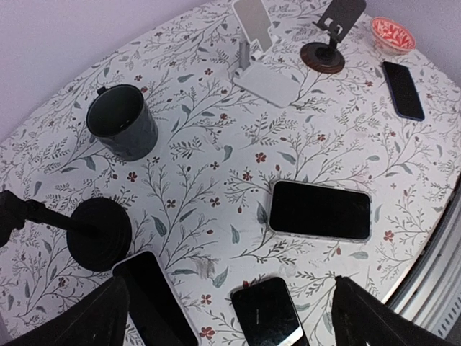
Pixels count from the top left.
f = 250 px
which way to nudge the arm for the dark stand @ (98,227), left or right left
side-to-side offset of the dark mug from fingertips
(in cm) 17.6 left
Distance between end-effector fingertips and the dark phone @ (155,313) in cm? Number only. 23.8
Range to the dark stand @ (98,227) in cm? Number only. 31.3
